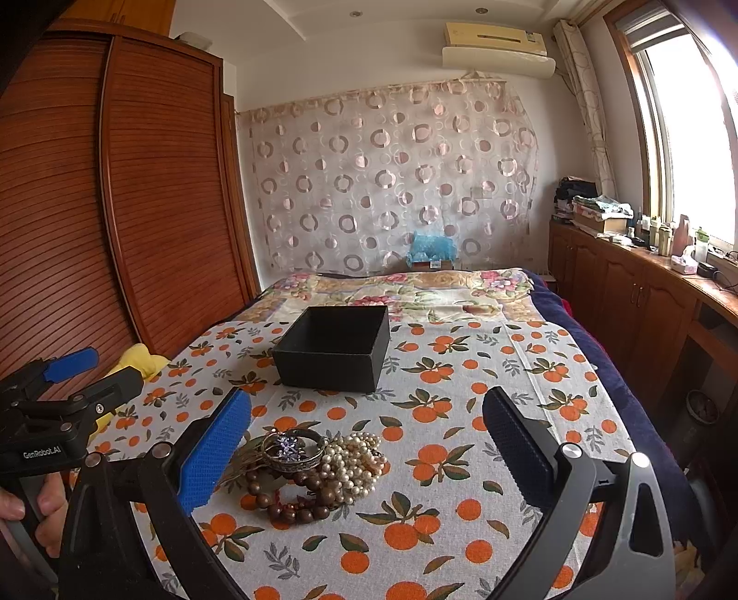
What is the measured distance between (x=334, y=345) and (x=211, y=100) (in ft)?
4.707

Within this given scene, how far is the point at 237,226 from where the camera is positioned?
1350 millimetres

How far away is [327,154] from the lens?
1.953m

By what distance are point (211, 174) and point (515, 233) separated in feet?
6.784

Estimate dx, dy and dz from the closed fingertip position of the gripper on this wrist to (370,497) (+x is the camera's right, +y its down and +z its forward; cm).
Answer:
(0.2, 12.4, 7.8)

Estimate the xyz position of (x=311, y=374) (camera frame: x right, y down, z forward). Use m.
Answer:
(-0.069, 0.077, 0.339)

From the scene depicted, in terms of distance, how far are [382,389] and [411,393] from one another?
38mm

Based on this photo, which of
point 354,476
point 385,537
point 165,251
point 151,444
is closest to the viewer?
point 385,537

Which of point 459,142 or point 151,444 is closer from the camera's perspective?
point 151,444

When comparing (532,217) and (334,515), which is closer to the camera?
(334,515)

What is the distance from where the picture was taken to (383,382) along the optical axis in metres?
0.350

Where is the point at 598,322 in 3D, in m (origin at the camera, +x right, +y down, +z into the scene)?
(1.381, 0.068, 1.279)

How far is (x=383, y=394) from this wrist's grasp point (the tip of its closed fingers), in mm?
212

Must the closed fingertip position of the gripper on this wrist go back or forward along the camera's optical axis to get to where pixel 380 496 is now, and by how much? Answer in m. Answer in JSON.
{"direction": "forward", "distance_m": 0.078}

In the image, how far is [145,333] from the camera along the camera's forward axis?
2.588 feet

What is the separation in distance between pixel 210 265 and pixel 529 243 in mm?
2177

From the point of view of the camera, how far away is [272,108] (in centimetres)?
181.8

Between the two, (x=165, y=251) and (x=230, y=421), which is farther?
(x=165, y=251)

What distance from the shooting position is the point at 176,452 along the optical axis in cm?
6.4

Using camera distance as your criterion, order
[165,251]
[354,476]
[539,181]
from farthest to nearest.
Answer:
[539,181], [165,251], [354,476]

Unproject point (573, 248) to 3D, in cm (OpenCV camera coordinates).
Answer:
(141.5, -43.5, 154.1)

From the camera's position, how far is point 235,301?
4.487 feet

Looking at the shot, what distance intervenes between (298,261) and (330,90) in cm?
148.7

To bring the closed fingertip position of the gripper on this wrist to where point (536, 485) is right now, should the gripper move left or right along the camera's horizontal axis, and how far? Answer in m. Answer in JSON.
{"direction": "right", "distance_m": 0.047}

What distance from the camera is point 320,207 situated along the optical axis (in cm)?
214.4

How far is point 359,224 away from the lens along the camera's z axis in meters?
2.156

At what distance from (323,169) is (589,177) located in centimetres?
219.4
